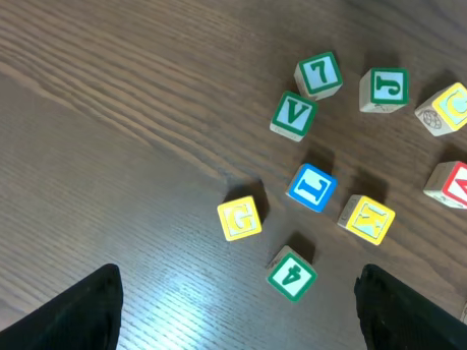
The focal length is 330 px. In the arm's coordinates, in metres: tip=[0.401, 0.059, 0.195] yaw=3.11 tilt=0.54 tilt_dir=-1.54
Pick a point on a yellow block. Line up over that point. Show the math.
Yellow block: pixel (237, 212)
Spot straight below the gripper: (242, 227)
Offset right in the picture ≈ -0.004 m
Offset up in the picture ≈ 0.012 m
Picture right, in the arm's axes = (cos(yaw), sin(yaw)) = (cos(3.11), sin(3.11)) = (-1.000, 0.032)
Picture up, in the arm's axes = (-sin(yaw), cos(yaw)) = (-0.032, -1.000)
Move = offset right × picture right + offset up × picture up = -0.004 × (-1.000, 0.032) + 0.012 × (-0.032, -1.000) = (0.004, -0.012) m
Target = tip + move = (0.401, 0.059) + (0.004, -0.012) = (0.405, 0.047) m
Length of the move = √(0.004² + (-0.012)²) = 0.013 m
Lined up already (within 0.02 m)? 0.013 < 0.02, so yes
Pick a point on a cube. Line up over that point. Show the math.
Cube: pixel (452, 107)
Spot straight below the gripper: (242, 227)
Offset right in the picture ≈ 0.167 m
Offset up in the picture ≈ 0.097 m
Picture right, in the arm's axes = (cos(yaw), sin(yaw)) = (cos(3.11), sin(3.11)) = (-1.000, 0.032)
Picture up, in the arm's axes = (-sin(yaw), cos(yaw)) = (-0.032, -1.000)
Move = offset right × picture right + offset up × picture up = 0.167 × (-1.000, 0.032) + 0.097 × (-0.032, -1.000) = (-0.170, -0.092) m
Target = tip + move = (0.401, 0.059) + (-0.170, -0.092) = (0.231, -0.033) m
Length of the move = √((-0.170)² + (-0.092)²) = 0.193 m
Lined up already (within 0.02 m)? 0.193 ≥ 0.02, so no
